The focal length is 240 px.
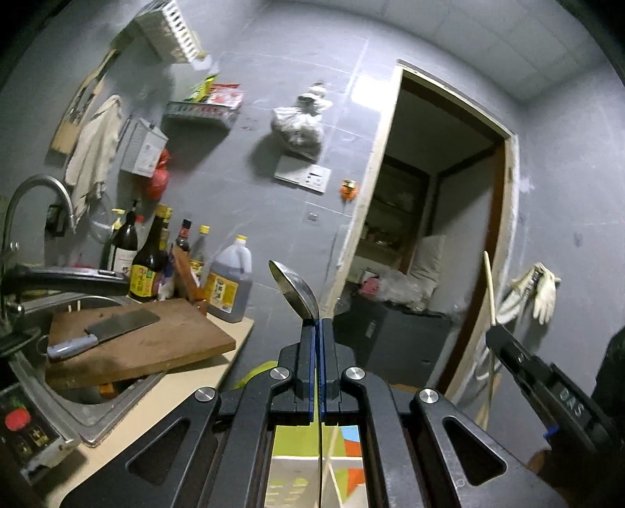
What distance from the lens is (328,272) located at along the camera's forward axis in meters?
0.776

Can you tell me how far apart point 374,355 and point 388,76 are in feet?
4.394

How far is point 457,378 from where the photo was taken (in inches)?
34.33

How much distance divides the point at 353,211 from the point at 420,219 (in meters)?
1.505

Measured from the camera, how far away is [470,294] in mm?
1158

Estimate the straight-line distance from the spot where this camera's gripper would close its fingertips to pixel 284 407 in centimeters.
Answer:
6.5

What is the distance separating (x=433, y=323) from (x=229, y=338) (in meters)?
1.173

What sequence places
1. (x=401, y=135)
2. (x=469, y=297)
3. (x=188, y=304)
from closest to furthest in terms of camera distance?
(x=188, y=304), (x=469, y=297), (x=401, y=135)

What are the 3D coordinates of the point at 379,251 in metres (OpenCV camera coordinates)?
(0.595, -0.116, 2.113)

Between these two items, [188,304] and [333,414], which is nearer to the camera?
[333,414]

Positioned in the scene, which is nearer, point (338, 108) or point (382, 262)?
point (338, 108)

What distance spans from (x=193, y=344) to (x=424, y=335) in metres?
1.215

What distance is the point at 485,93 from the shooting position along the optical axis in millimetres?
775

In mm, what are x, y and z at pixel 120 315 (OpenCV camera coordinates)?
(-411, 110, 379)

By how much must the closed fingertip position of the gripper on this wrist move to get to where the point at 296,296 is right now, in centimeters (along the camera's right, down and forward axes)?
(-0.9, -1.8, -1.0)

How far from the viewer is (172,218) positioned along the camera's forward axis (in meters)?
0.711

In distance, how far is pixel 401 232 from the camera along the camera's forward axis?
2.103 meters

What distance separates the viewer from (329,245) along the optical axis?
77.0 cm

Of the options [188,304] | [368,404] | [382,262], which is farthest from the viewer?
[382,262]

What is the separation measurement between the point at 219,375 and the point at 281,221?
0.503m

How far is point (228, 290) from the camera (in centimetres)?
64.8

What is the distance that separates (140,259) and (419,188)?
2249 millimetres

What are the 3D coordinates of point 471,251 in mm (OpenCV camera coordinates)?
(987, -78, 1268)

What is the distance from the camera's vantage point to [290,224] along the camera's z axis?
752 mm

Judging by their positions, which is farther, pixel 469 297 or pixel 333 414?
pixel 469 297

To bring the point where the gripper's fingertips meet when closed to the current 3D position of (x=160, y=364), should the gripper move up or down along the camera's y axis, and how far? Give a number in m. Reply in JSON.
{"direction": "down", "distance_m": 0.124}

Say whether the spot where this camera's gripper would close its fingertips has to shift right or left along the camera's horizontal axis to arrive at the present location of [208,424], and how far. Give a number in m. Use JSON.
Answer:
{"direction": "left", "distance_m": 0.030}
